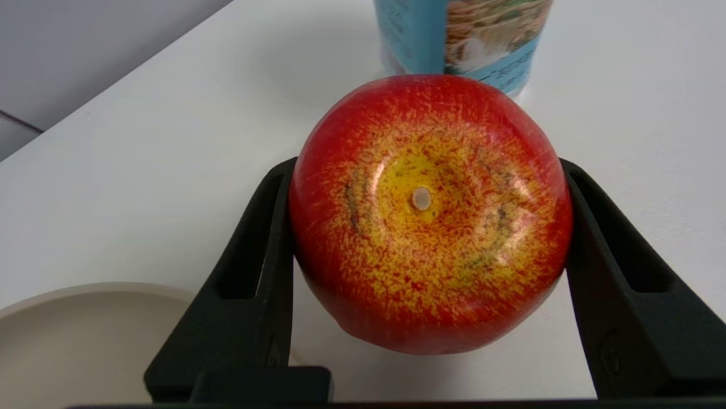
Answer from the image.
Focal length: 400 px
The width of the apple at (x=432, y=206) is 6.5 cm.
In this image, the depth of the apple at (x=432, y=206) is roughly 8.7 cm.
